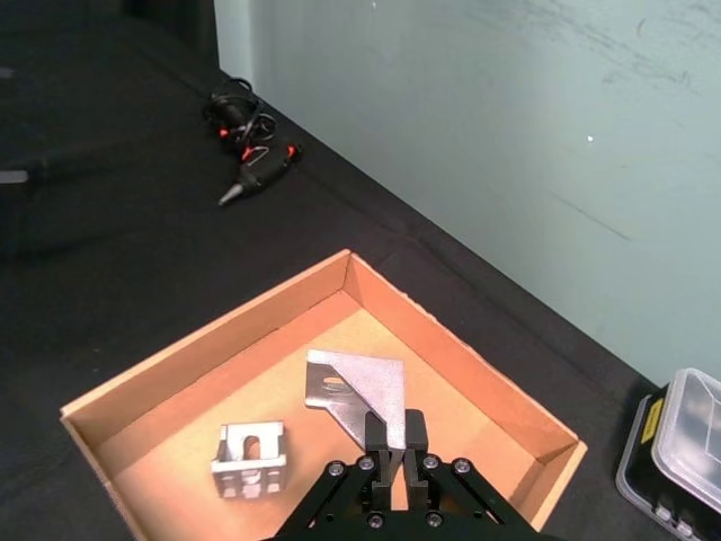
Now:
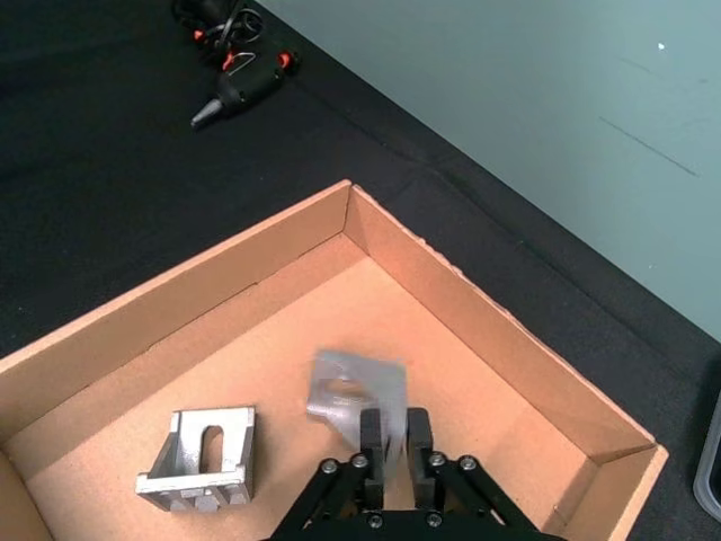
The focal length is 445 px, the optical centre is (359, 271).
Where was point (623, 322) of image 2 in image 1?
[563, 357]
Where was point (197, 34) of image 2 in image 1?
[223, 132]
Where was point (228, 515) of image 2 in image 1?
[265, 502]
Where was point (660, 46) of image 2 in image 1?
[589, 139]
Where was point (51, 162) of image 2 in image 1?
[109, 235]
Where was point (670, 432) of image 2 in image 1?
[600, 440]
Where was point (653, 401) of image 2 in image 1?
[586, 417]
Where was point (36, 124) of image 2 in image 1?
[95, 204]
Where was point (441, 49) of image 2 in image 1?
[415, 131]
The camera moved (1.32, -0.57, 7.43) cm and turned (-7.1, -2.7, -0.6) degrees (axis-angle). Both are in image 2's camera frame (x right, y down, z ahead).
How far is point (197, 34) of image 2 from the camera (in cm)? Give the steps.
Same point in image 1: (223, 132)
Lens distortion: small
Without the rotation = (223, 132) rotated by (7.1, 2.7, 0.6) degrees = (241, 70)
Parallax in x = 241 − 197 = 44 px
Pixels from centre = 241 − 359 = -118 px
Depth = (focal length × move right − pixels from centre × move ahead) ÷ parallax = (445 × 1.32 − (-118) × 7.43) ÷ 44 = (587.4 − (-876.74)) ÷ 44 = 1464.14 ÷ 44 = 33.3 cm
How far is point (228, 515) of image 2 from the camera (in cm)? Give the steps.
Same point in image 1: (265, 502)
Lens distortion: small
Without the rotation = (265, 502) rotated by (7.1, 2.7, 0.6) degrees = (289, 433)
Parallax in y = 433 − 515 = -82 px
Pixels from centre = 433 − 271 = 162 px
Depth = (focal length × move down − pixels from centre × move ahead) ÷ parallax = (445 × (-0.57) − 162 × 7.43) ÷ (-82) = (-253.65 − 1203.66) ÷ (-82) = -1457.31 ÷ (-82) = 17.8 cm
